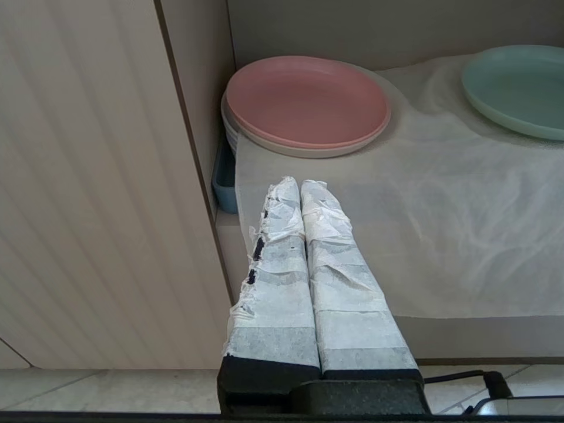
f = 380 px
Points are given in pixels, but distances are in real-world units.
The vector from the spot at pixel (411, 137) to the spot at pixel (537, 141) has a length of 5 inches.
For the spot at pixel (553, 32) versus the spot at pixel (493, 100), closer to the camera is the spot at pixel (493, 100).
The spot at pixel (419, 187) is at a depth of 16 inches.
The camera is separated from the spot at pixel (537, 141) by 17 inches.
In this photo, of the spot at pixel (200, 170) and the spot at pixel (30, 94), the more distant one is the spot at pixel (200, 170).
